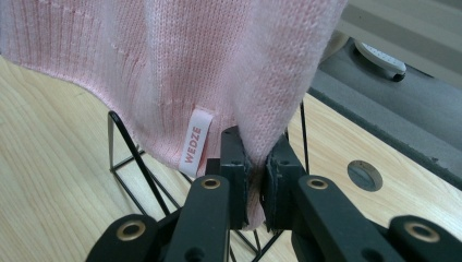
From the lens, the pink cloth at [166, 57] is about 10.9 centimeters away.
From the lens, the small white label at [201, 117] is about 13.1 centimeters away.
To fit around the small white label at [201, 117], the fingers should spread 1.1 centimeters.
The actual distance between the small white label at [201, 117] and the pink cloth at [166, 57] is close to 3.7 centimeters.
